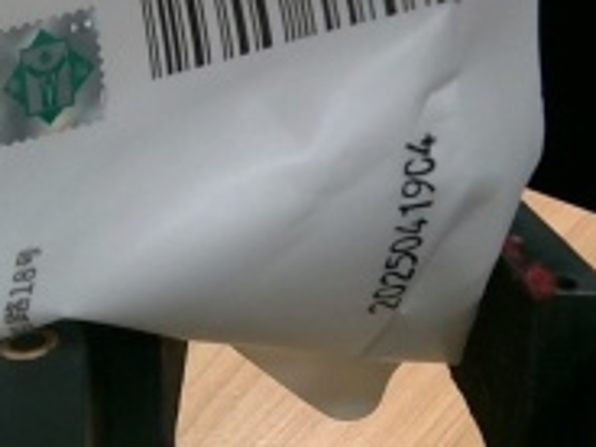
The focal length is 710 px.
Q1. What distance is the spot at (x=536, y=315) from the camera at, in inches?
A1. 2.7 in

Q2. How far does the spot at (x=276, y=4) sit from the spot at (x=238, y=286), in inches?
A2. 1.0 in

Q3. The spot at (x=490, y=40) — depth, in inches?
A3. 2.5 in

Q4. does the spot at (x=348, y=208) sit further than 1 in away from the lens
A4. yes

